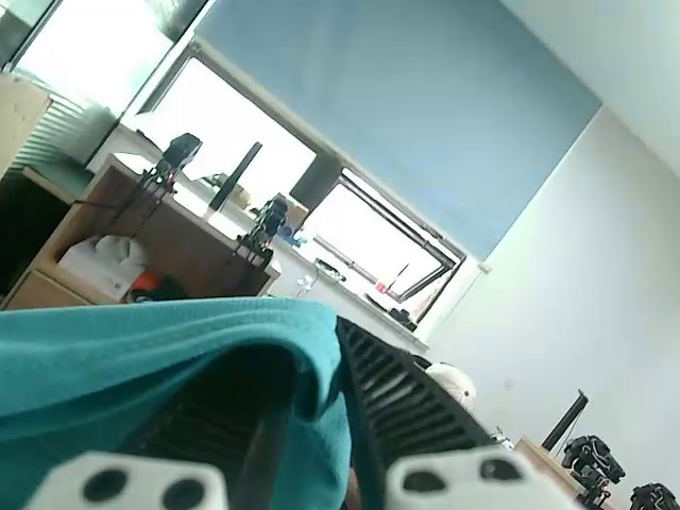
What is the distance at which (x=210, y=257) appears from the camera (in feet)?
4.558

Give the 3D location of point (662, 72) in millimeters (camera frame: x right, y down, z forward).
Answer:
(1384, -807, 2118)

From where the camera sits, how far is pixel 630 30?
203.9 centimetres

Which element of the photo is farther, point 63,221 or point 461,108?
point 461,108

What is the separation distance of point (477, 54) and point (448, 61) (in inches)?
5.78

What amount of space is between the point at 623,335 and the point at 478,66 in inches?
63.26

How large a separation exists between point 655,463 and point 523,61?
229.7cm

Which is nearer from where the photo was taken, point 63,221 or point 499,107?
point 63,221

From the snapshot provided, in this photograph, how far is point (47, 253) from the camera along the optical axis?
1186 millimetres

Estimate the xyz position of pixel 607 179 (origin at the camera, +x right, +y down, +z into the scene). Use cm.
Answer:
(133.4, -39.4, 249.2)

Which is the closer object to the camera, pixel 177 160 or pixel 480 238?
pixel 177 160

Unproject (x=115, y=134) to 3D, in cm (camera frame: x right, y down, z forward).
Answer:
(-103.5, -53.4, 212.6)

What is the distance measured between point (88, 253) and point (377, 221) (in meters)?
1.455

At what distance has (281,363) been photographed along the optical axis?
0.371 ft

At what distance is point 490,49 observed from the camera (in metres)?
2.297

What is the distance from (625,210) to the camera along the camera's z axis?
2524mm

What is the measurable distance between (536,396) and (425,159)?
4.496 ft

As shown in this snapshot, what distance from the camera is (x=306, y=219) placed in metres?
2.363

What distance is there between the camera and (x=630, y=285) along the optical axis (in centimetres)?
256.7

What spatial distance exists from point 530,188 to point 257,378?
2512mm

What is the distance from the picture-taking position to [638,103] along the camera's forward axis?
7.645 ft
